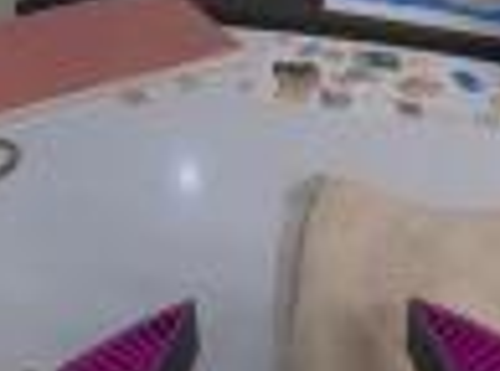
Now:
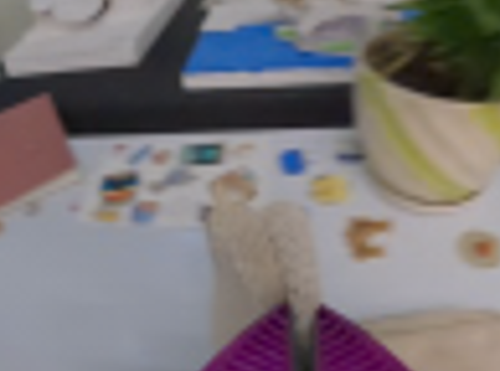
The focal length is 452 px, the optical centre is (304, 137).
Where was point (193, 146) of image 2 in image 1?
[364, 52]
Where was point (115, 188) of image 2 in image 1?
[292, 73]
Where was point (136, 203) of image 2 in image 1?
[322, 90]
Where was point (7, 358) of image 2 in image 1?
[186, 236]
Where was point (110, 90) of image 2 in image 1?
out of view
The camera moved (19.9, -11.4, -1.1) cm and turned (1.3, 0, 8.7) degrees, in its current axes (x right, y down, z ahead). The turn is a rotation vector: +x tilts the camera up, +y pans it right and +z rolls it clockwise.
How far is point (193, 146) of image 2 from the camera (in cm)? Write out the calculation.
Match in image 1: (364, 52)
Lens distortion: small
Without the rotation = (364, 52) rotated by (-1.3, 0, -8.7) degrees = (351, 54)
Parallax in x = 351 - 193 = 158 px
Pixels from centre = 351 - 304 = 47 px
Depth = (focal length * move right - pixels from centre * move ahead) / parallax = (452 * 19.9 - 47 * (-1.1)) / 158 = (8994.8 - (-51.7)) / 158 = 9046.5 / 158 = 57.3 cm
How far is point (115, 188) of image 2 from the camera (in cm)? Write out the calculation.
Match in image 1: (292, 73)
Lens distortion: too large to triangulate
Depth by eye: about 49.7 cm
